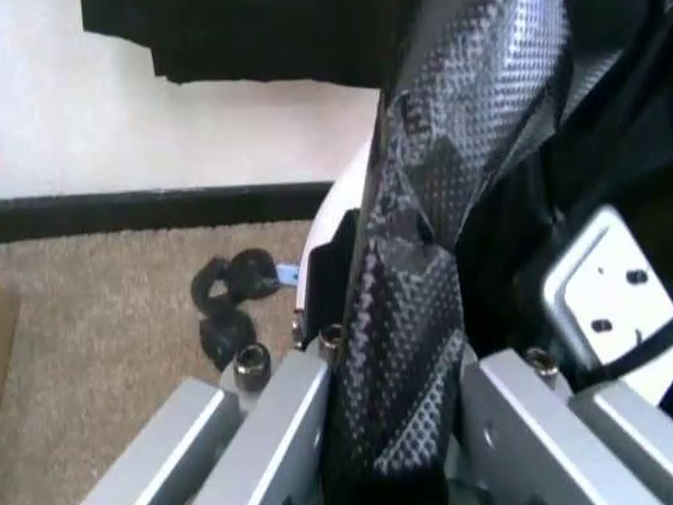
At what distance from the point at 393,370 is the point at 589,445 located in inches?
1.26

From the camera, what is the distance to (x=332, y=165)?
55.7 cm

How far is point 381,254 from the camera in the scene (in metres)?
0.076

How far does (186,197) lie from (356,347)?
0.493 metres

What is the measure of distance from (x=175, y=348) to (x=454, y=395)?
0.455 metres

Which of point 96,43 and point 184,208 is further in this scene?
point 184,208

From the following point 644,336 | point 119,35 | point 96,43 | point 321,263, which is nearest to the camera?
point 321,263

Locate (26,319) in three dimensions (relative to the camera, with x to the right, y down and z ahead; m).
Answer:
(-0.351, 0.057, 0.458)

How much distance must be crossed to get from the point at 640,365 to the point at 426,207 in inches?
4.24

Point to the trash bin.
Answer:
(339, 227)

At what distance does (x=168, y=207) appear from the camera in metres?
0.526

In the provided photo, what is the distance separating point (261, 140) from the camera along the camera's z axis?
503 mm

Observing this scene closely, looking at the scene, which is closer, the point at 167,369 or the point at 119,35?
the point at 119,35

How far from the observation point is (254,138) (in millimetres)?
496

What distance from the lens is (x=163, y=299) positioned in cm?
50.6

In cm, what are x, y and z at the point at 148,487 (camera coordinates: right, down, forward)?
(-2.9, 2.7, 6.2)

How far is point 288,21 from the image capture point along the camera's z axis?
1.150ft

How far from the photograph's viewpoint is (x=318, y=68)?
39.0 centimetres
